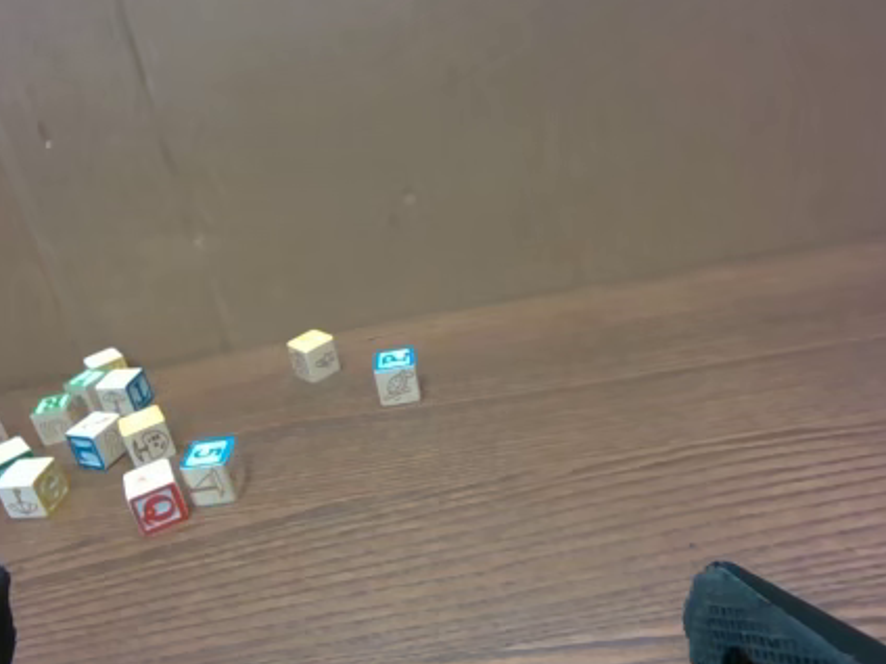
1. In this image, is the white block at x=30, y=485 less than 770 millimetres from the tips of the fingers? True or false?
True.
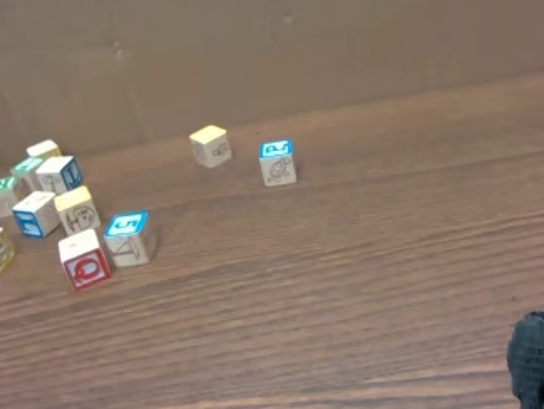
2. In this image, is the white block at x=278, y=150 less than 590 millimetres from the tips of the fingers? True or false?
True.
